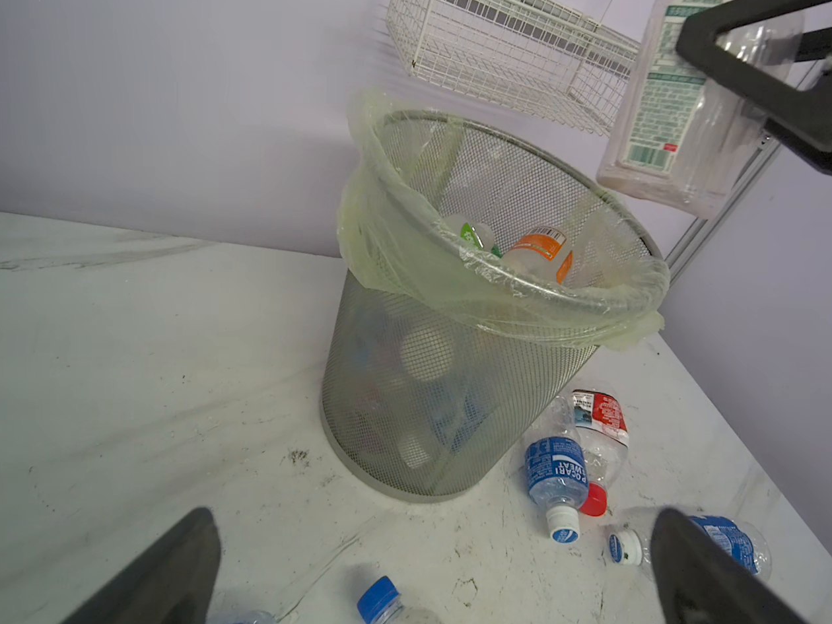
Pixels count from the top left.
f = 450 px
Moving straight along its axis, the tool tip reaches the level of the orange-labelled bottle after 12.5 inches.
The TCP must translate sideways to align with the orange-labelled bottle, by 3.8 inches to the right.
